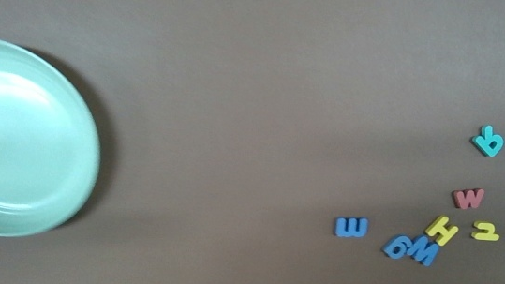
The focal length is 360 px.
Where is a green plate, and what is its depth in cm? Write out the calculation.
Pixel: (40, 133)
Edges: (41, 59), (41, 231)
Size in pixels = 231 - 59 = 172 px
True size: about 17.7 cm
Distance from the camera = focal length * true size / size in pixels = 360 * 17.7 / 172 = 37.0 cm
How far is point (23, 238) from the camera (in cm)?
41.1
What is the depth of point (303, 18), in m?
0.387
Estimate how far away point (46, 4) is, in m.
0.359
